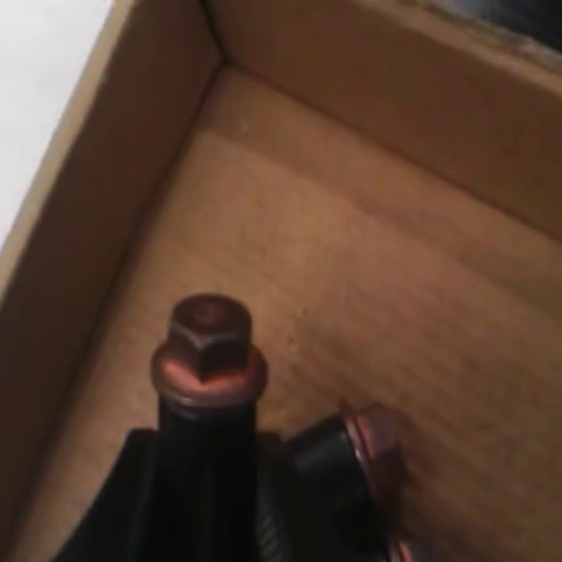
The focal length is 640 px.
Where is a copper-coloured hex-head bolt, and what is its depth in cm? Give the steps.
Position in the image: (209, 366)
Opposite edges: (209, 293), (209, 406)
Size in pixels = 406 − 293 = 113 px
Real size ≈ 1.7 cm
Depth = focal length × real size ÷ size in pixels = 640 × 1.7 ÷ 113 = 9.6 cm
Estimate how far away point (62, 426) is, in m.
0.166
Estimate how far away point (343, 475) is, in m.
0.134
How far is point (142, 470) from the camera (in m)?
0.094
